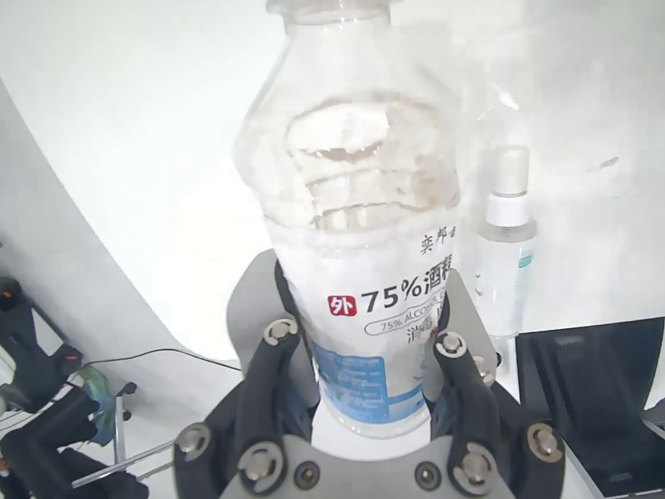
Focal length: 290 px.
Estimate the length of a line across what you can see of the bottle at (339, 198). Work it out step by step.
Actual span: about 5.3 cm
Edge pixels: (258, 198), (458, 198)
Span in the image = 458 - 258 = 200 px
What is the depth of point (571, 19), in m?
0.14
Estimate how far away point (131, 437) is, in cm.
171.1
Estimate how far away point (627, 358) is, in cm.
63.1
